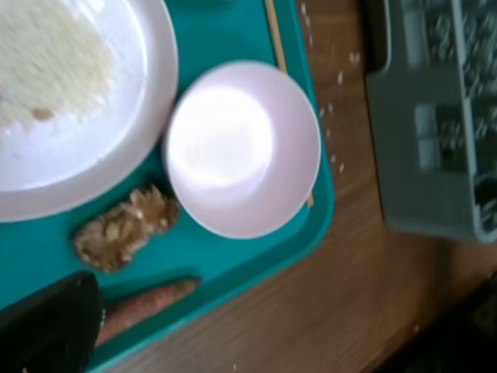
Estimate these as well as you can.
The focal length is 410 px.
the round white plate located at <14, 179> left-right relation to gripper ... left
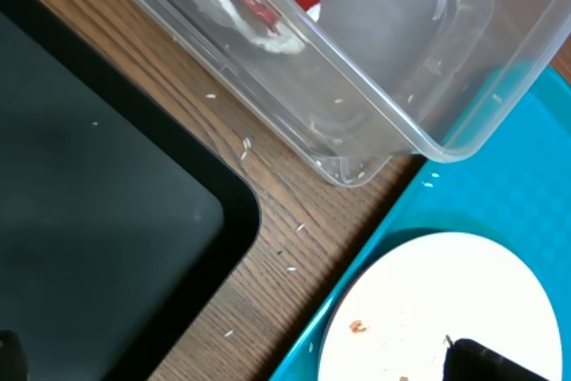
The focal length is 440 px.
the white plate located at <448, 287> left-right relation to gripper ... right
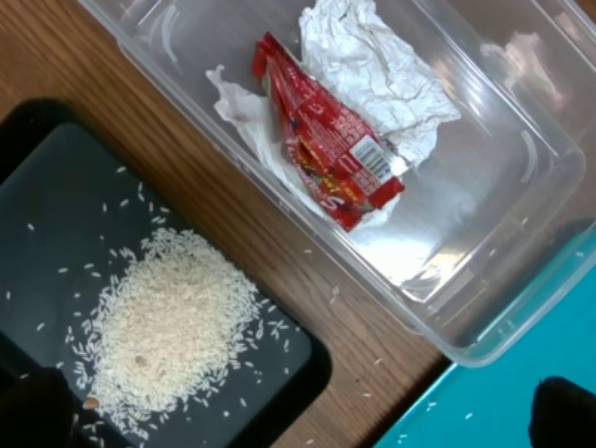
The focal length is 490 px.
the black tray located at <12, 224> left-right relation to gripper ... left
